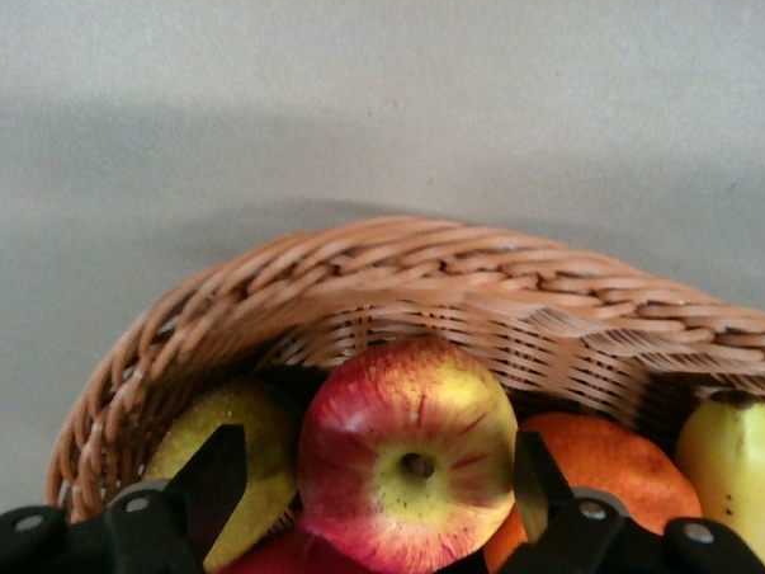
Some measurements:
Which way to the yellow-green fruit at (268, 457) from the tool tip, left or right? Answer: left
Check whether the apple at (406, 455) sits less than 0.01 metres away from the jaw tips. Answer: no
